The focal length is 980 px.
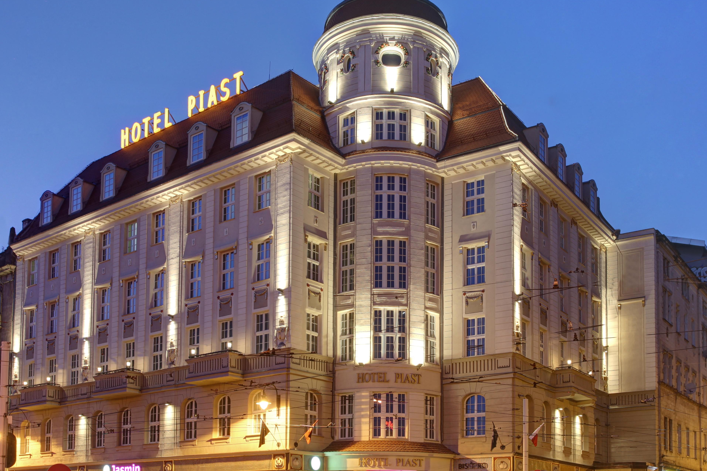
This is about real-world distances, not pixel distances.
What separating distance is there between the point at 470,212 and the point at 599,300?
1561cm

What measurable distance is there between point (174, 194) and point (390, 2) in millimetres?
16185

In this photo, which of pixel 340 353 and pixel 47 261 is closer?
pixel 340 353

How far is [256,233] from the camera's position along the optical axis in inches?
1996

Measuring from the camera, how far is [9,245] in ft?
226

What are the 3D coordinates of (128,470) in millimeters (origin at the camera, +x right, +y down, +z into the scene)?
(-12394, 12968, 53878)

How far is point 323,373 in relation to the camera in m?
48.8

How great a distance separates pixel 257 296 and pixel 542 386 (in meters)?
15.3

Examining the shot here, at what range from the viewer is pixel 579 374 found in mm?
52568

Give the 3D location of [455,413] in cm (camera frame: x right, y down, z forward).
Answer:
(510, 891, 4885)

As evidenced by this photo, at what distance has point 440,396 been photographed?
4909 cm

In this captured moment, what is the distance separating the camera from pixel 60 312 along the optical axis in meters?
62.6

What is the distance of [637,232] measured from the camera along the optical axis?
66.4 meters

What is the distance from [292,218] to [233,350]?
717 cm

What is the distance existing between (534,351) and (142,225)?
2411cm

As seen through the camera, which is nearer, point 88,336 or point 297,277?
point 297,277

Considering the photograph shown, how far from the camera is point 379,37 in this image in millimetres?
53945

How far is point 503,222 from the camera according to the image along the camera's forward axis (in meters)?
49.6

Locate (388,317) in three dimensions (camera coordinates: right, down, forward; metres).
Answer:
(1.79, 4.13, 49.50)

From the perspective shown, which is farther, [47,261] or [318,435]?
[47,261]

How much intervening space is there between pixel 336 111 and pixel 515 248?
12.7m
